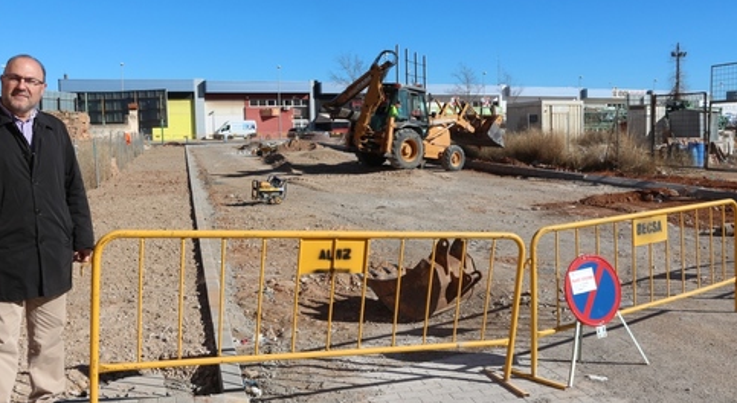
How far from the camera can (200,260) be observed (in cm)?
878

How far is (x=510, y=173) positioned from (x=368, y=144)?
15.5 feet

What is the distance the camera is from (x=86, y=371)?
16.8 feet

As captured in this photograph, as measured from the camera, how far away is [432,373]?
5.12 meters

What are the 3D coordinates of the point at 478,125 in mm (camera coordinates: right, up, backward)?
(3760, 2583, -24301)

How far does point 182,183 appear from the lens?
20.8 m

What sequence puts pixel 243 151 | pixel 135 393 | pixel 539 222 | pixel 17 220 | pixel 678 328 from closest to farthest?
1. pixel 17 220
2. pixel 135 393
3. pixel 678 328
4. pixel 539 222
5. pixel 243 151

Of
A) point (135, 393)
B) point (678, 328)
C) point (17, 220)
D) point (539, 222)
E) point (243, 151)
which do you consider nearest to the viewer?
point (17, 220)

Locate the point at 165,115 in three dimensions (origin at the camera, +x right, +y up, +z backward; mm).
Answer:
(-21577, 9187, -76646)

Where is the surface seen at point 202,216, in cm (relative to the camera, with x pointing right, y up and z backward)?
(-298, -26, -1291)

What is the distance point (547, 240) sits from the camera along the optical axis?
1043cm

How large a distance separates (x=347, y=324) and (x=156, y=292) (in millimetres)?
2189

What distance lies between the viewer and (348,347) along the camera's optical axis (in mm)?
5838

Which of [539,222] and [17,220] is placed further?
[539,222]

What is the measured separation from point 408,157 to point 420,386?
1729 cm

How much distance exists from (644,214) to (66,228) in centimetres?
447

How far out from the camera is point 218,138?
245 ft

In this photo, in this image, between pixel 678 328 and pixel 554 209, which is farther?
pixel 554 209

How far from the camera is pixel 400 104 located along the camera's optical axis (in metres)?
21.6

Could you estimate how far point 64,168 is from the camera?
12.8 feet

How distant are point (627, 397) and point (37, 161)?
3814mm

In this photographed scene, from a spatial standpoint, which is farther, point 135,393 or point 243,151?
point 243,151

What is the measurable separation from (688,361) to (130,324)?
4557mm
